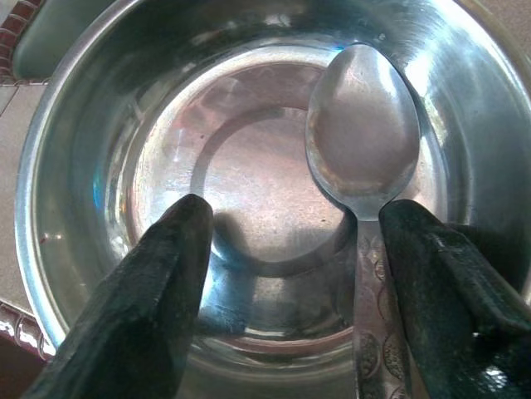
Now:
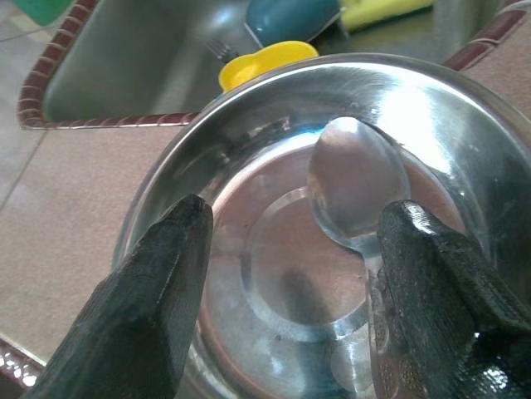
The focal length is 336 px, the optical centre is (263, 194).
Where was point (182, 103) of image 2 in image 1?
hidden
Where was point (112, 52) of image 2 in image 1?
[88, 17]
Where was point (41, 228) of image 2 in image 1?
[12, 181]
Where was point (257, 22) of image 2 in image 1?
out of view
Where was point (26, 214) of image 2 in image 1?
out of view
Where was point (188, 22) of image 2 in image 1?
out of view
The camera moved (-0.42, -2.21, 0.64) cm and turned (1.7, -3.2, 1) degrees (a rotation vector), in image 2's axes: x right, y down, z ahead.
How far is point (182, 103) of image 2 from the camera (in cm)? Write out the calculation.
Match in image 1: hidden, so can't triangulate
Depth by eye ≈ 46.6 cm
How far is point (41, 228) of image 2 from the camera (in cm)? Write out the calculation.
Match in image 1: (12, 181)
Lens distortion: small
With the camera's turn undone = (12, 181) rotated by (-1.7, 3.2, -1) degrees = (40, 195)
Parallax in y = 195 - 228 = -33 px
Pixels from centre = 195 - 194 = 1 px
Depth = (focal length × move down - pixels from centre × move ahead) / parallax = (336 × (-2.21) - 1 × 0.64) / (-33) = (-742.56 - 0.64) / (-33) = -743.2 / (-33) = 22.5 cm
